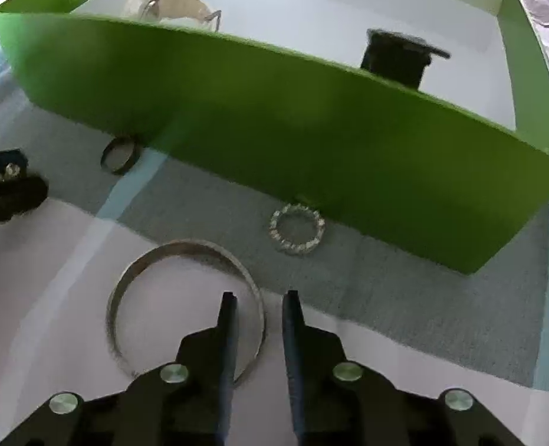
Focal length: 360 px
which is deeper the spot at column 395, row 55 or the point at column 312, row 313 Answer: the point at column 312, row 313
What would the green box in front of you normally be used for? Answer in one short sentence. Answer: It is normally used for holding and storing things.
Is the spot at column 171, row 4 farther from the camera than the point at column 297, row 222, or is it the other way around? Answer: the spot at column 171, row 4
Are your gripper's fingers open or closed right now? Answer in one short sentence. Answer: My gripper is partly open, with a gap between its two fingers.
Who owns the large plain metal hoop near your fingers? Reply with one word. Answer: Unknown
